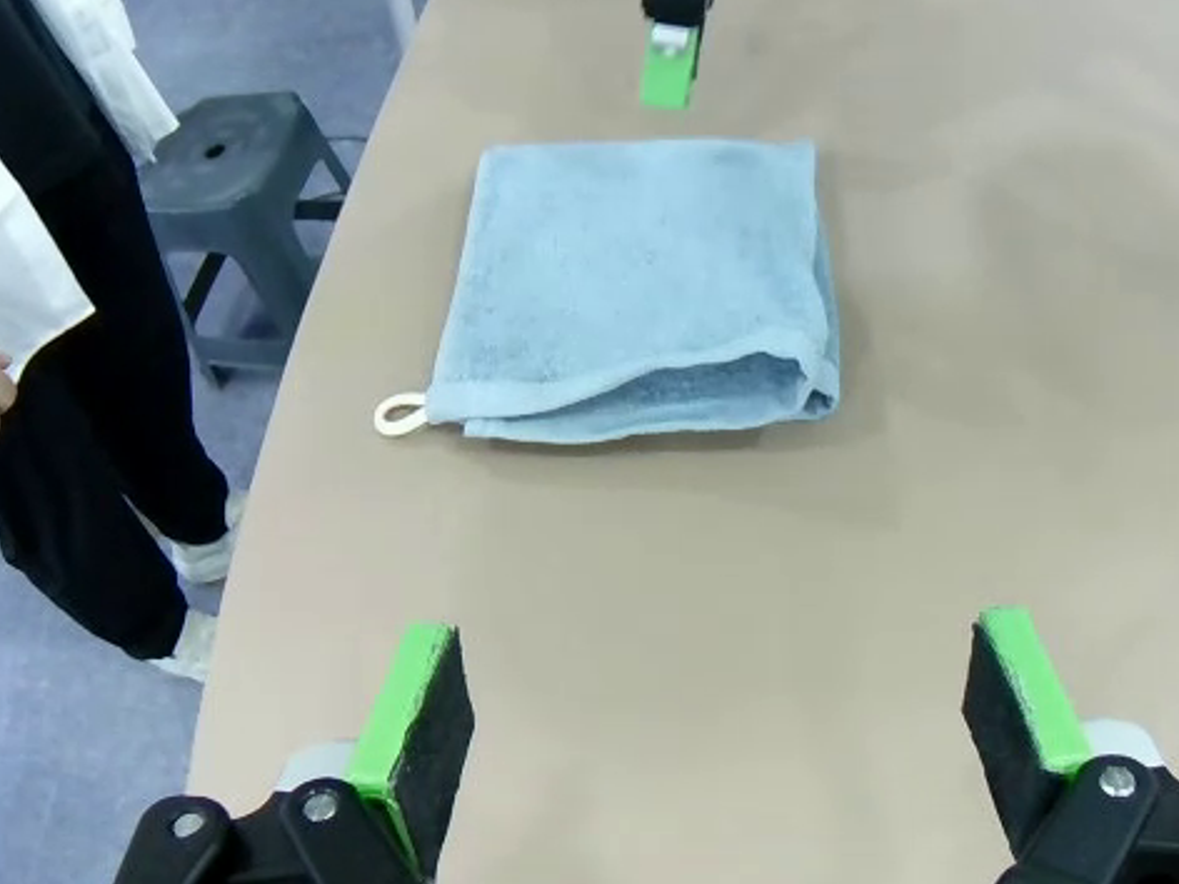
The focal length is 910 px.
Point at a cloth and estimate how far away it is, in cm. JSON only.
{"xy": [645, 288], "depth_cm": 43.8}
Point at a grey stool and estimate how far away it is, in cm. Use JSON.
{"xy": [223, 186], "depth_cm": 116.5}
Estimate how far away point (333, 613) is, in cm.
34.8
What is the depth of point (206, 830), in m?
0.082
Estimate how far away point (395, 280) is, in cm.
44.7
